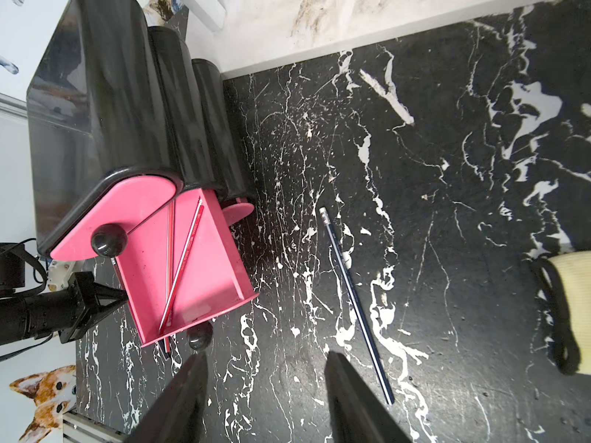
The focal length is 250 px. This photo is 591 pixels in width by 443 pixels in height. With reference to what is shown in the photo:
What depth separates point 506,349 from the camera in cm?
21.6

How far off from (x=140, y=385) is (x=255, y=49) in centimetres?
55.3

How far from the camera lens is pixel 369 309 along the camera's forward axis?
0.260m

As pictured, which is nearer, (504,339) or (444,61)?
(504,339)

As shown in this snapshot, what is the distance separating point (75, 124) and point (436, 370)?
1.248 ft

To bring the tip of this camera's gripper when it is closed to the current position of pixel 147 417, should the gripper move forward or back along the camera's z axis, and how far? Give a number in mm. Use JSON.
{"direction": "back", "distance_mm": 35}

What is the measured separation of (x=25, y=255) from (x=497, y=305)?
0.533 m

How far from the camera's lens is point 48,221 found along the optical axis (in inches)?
8.52

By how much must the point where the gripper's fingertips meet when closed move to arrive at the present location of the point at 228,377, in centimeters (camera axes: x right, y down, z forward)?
(-8.3, 15.0, 23.9)

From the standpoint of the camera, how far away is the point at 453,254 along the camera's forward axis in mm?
235

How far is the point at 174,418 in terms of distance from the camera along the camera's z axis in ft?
0.195

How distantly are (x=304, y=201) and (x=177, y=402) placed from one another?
249 mm

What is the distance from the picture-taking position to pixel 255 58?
0.329 meters

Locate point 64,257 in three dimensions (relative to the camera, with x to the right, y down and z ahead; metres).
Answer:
(-0.249, 0.036, 0.238)

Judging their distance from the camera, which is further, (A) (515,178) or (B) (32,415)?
(B) (32,415)

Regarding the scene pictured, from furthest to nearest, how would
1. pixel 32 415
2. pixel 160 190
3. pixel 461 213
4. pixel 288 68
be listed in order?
pixel 32 415 → pixel 288 68 → pixel 461 213 → pixel 160 190

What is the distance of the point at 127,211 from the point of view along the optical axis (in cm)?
21.4

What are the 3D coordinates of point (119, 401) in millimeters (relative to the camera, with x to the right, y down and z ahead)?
(-347, 330, 446)

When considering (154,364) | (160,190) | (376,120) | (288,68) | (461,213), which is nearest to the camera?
(160,190)

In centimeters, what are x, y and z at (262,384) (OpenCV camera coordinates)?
(-4.4, 19.4, 31.0)

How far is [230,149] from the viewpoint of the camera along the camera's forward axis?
28.8 cm

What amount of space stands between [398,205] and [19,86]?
86.7cm

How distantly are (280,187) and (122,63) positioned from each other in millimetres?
194

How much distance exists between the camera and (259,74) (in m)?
0.342

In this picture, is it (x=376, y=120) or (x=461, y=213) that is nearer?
(x=461, y=213)

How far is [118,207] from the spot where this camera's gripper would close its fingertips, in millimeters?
195

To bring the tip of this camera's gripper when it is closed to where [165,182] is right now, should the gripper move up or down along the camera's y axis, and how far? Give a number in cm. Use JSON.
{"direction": "up", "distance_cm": 8.3}
